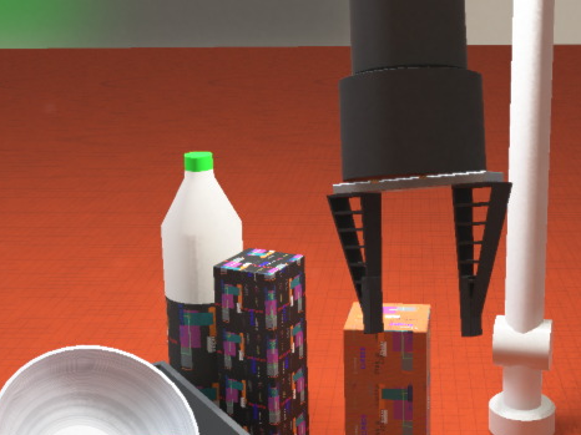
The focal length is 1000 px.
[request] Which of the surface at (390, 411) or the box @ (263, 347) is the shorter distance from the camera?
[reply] The surface at (390, 411).
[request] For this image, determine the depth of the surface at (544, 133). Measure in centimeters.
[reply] About 102.8 cm.
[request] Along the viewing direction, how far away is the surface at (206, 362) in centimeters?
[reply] About 112.2 cm.
